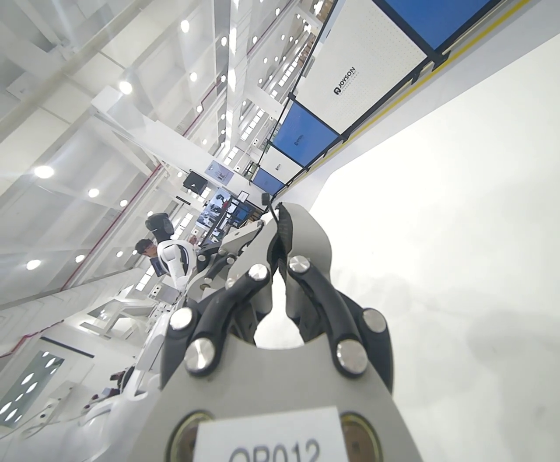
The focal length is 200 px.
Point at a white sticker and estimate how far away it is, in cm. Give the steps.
Pixel: (309, 435)
Opposite edges: (197, 434), (342, 434)
Size in the image = 342 - 197 = 145 px
Actual size ≈ 3.4 cm
Distance from the camera = focal length * actual size / size in the image = 200 * 3.4 / 145 = 4.7 cm
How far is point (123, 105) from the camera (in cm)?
339.0
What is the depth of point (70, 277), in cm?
492.8
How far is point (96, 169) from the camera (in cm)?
427.2
